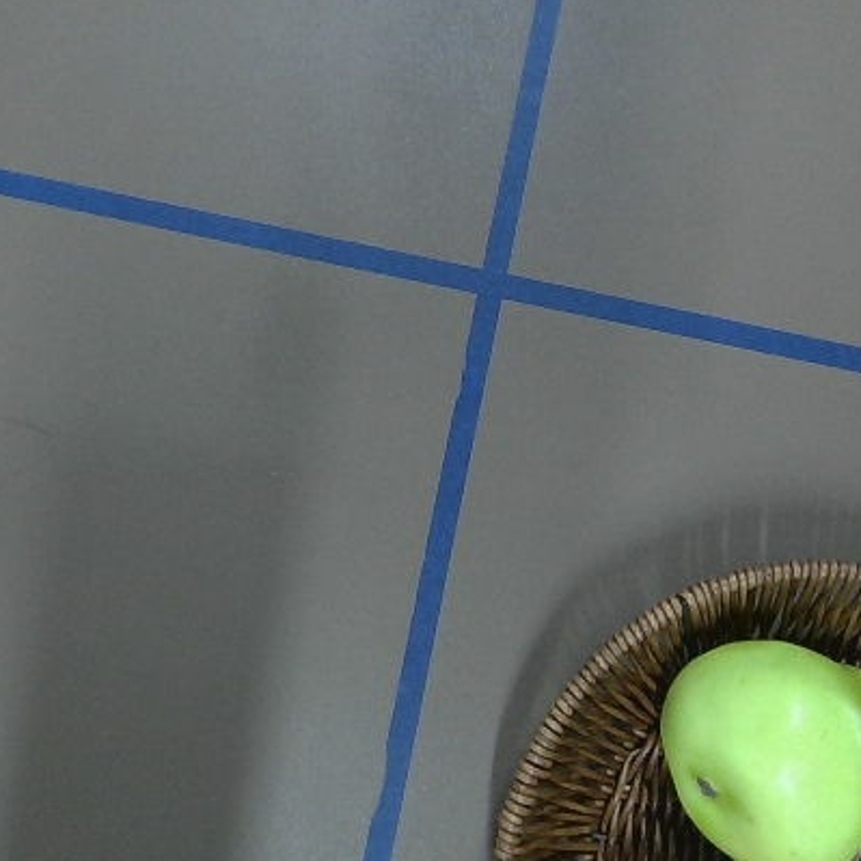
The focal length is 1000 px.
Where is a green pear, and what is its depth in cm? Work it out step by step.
Pixel: (786, 741)
Edge pixels: (732, 858), (815, 652)
Apparent span = sqrt((815 - 732)^2 + (858 - 652)^2) = 222 px
Actual span: about 7.3 cm
Distance from the camera = focal length * actual span / apparent span = 1000 * 7.3 / 222 = 32.9 cm
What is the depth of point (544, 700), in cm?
37.9
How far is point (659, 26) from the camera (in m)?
0.41
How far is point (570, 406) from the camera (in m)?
0.39
